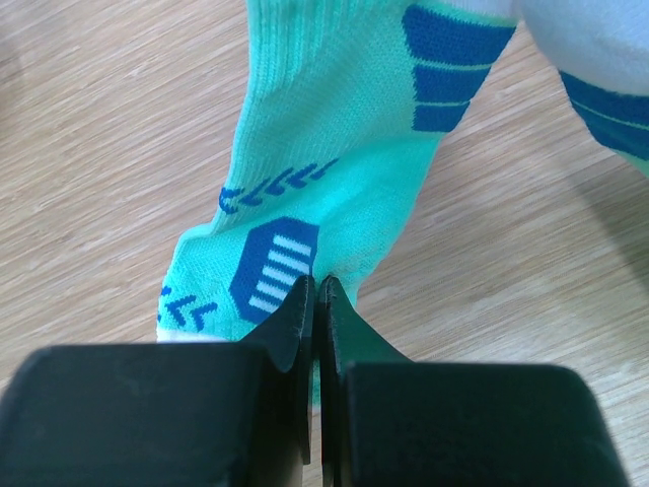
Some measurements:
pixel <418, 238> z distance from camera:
18.8 centimeters
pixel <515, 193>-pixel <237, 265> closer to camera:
pixel <237, 265>
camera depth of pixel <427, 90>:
11.0 centimeters
